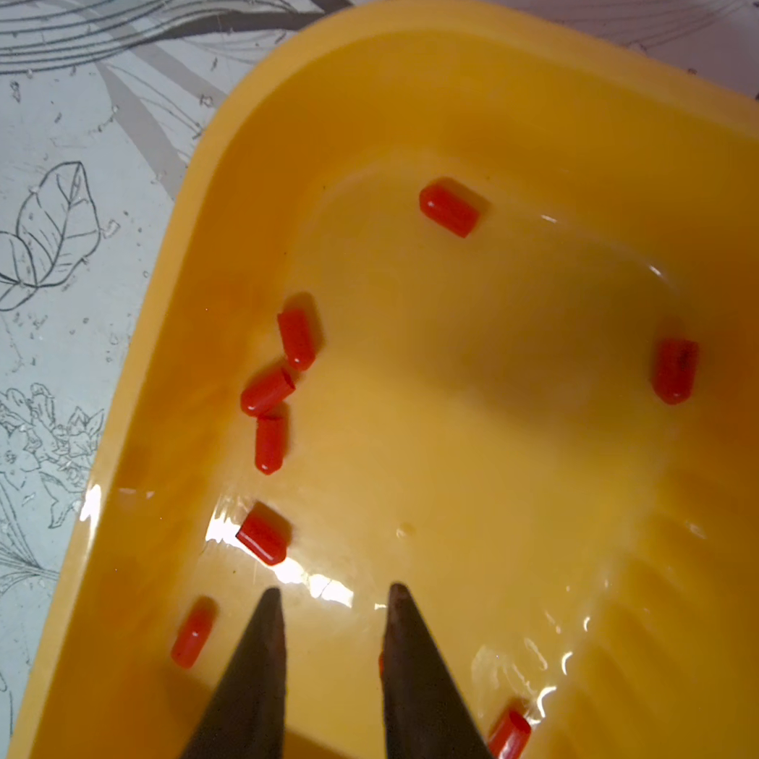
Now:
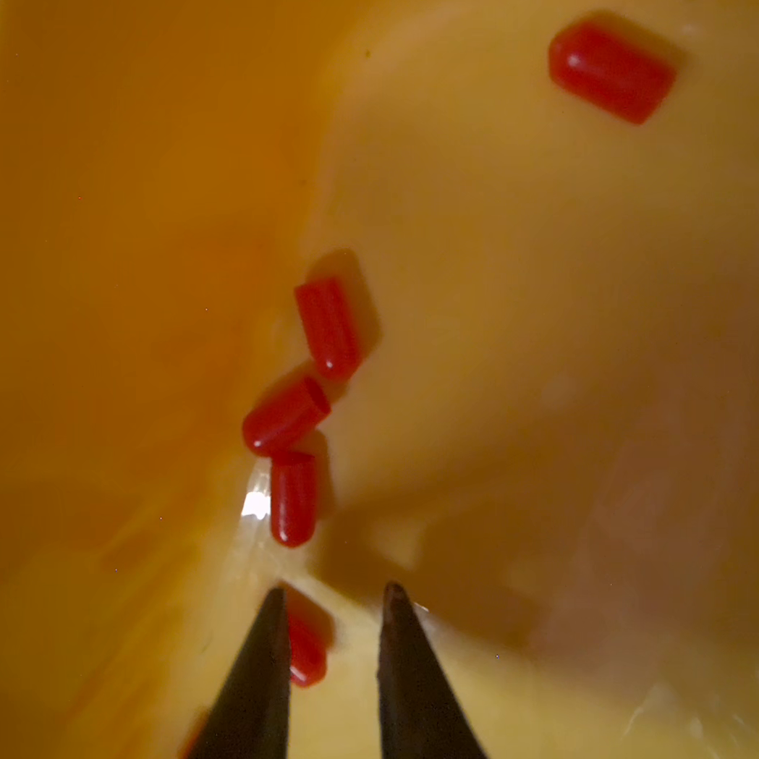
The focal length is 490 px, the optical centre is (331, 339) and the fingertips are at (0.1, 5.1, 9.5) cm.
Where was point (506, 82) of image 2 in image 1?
[396, 209]
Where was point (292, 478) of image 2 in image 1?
[269, 431]
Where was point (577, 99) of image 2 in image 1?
[432, 221]
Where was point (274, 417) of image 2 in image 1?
[261, 392]
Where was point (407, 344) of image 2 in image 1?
[340, 350]
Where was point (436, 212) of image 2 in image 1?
[359, 274]
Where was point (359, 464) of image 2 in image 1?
[309, 424]
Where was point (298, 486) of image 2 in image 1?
[272, 436]
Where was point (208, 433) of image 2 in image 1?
[217, 400]
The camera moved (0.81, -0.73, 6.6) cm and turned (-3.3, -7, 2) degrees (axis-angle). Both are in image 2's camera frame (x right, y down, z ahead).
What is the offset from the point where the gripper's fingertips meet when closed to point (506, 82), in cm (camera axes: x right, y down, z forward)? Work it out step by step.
Same point in image 1: (396, 209)
Lens distortion: small
With the camera's turn undone = (396, 209) rotated by (3.3, 7, -2) degrees = (455, 171)
Parallax in y = 171 - 82 = 89 px
Pixels from centre = 171 - 339 = -168 px
Depth = (focal length * move down - pixels from centre * move ahead) / parallax = (490 * (-0.73) - (-168) * 6.6) / 89 = (-357.7 - (-1108.8)) / 89 = 751.1 / 89 = 8.4 cm
Right of the camera ~ 3.0 cm
Down from the camera ~ -4.1 cm
Offset = (right, down, depth) - fingertips = (3.0, -4.1, 8.4) - (0.1, 5.1, 9.5) = (2.9, -9.2, -1.1) cm
If I closed now, would that point be between the fingertips? no
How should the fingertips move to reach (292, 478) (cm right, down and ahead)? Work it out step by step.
Same point in image 1: (269, 431)
Lens distortion: small
With the camera's turn undone = (269, 431) rotated by (3.3, 7, -2) degrees = (332, 402)
Parallax in y = 402 - 478 = -76 px
Pixels from centre = 402 - 339 = 63 px
Depth = (focal length * move down - pixels from centre * move ahead) / parallax = (490 * (-0.73) - 63 * 6.6) / (-76) = (-357.7 - 415.8) / (-76) = -773.5 / (-76) = 10.2 cm
Right of the camera ~ -0.8 cm
Down from the camera ~ 2.7 cm
Offset = (right, down, depth) - fingertips = (-0.8, 2.7, 10.2) - (0.1, 5.1, 9.5) = (-0.9, -2.4, 0.7) cm
If I closed now, would that point be between the fingertips? no
